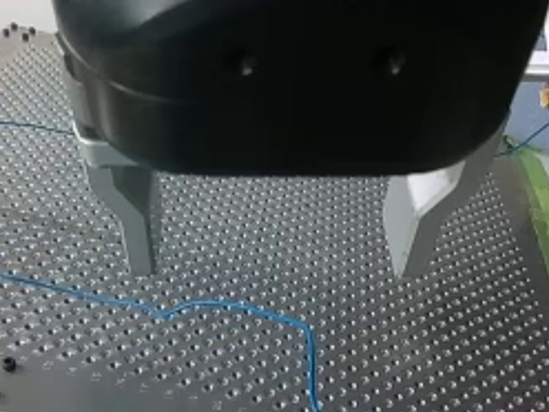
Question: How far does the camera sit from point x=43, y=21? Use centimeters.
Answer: 153.3 cm

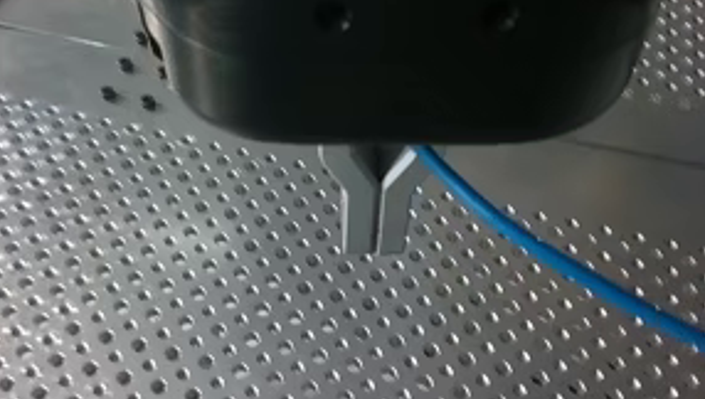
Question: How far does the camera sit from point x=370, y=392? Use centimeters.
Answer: 40.9 cm

